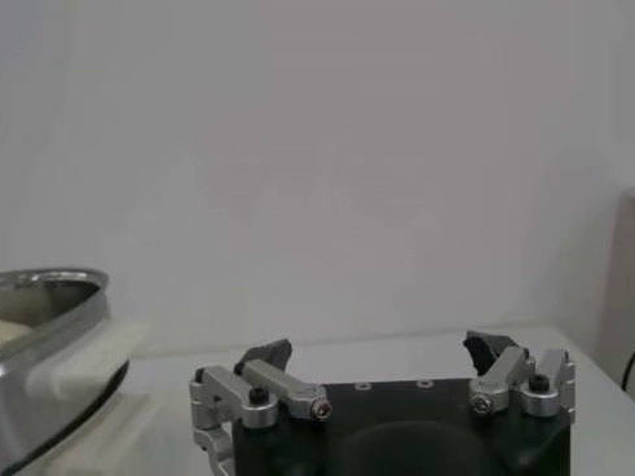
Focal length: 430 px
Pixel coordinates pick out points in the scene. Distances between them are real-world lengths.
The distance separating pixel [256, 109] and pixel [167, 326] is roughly 38.8 cm.
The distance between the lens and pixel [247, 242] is 69.3 cm.
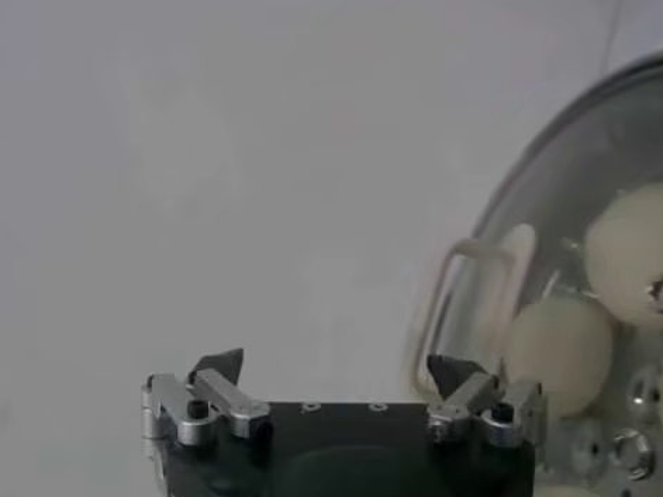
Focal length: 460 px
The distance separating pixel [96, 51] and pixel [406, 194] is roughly 45.3 cm.
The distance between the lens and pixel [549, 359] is 27.8 cm.
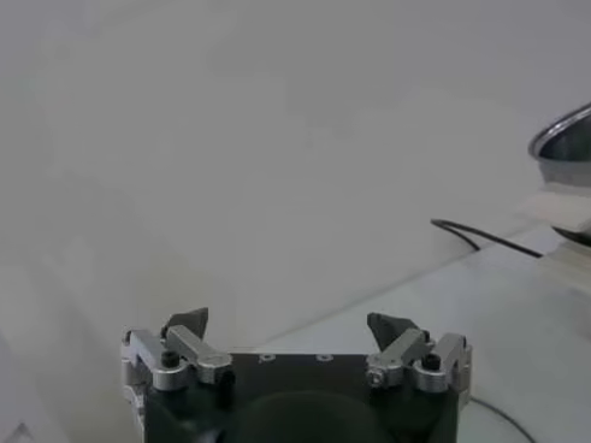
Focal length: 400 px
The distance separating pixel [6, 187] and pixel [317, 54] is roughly 52.6 cm.
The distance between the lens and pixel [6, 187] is 58.2 cm.
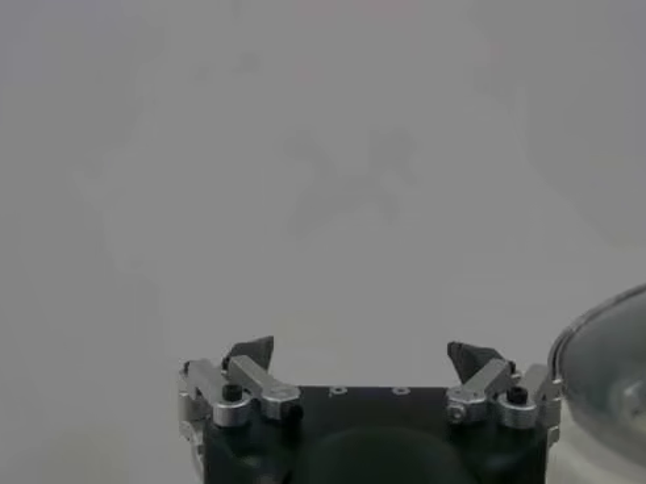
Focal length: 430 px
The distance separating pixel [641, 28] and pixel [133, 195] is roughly 73.6 cm.
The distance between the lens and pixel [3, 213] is 53.0 cm.
